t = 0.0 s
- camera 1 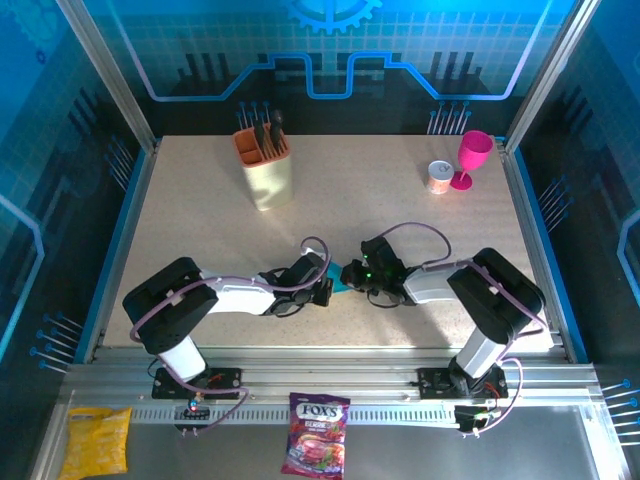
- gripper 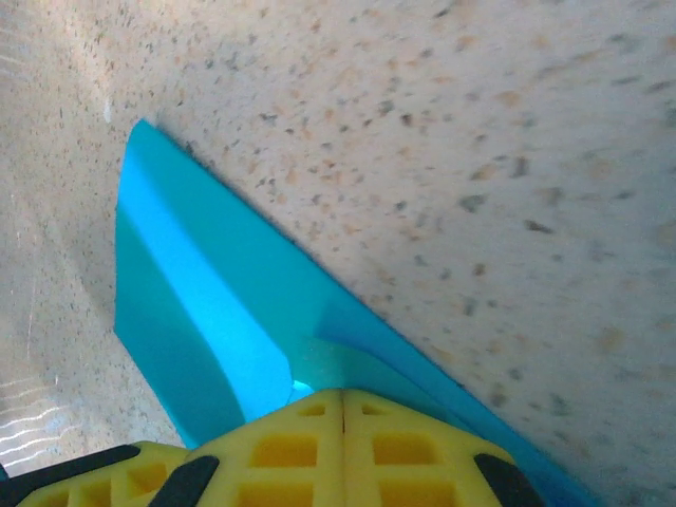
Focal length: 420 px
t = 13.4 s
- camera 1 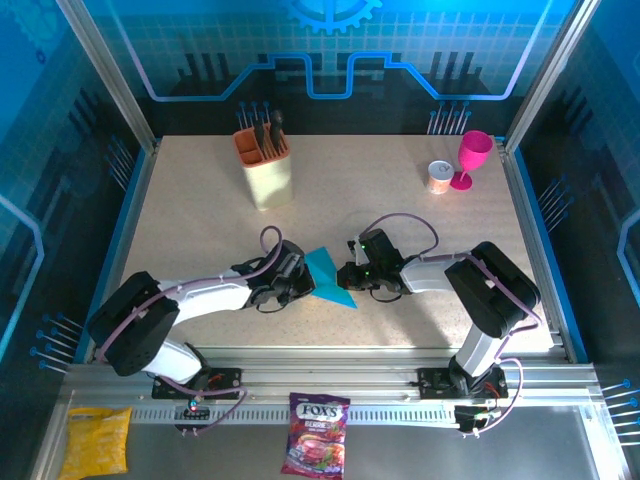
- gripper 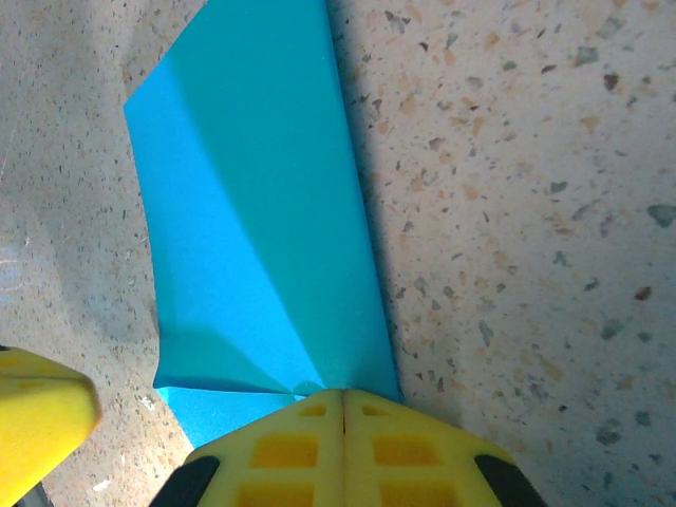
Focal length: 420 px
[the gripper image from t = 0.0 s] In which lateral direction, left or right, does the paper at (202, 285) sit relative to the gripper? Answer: Left, no doubt.
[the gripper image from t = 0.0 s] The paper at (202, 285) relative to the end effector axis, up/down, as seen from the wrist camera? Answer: Go 0.2 inches up.
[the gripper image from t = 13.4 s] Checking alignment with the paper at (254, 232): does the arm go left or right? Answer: Pretty sure it's left.
